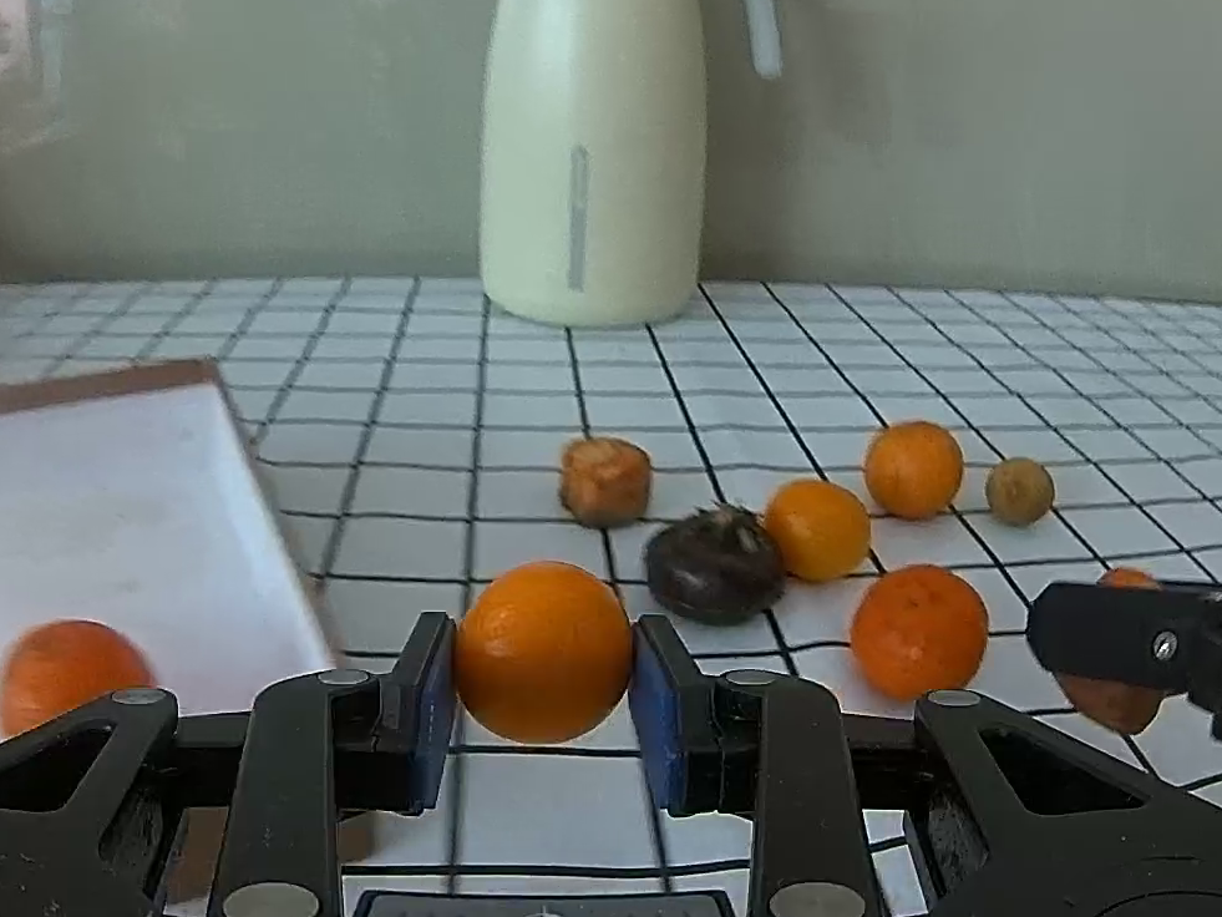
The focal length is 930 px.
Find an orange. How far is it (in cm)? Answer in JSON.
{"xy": [546, 648], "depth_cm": 13.4}
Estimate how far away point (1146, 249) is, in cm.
66.8
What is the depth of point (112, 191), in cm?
63.2
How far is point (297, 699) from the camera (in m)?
0.095
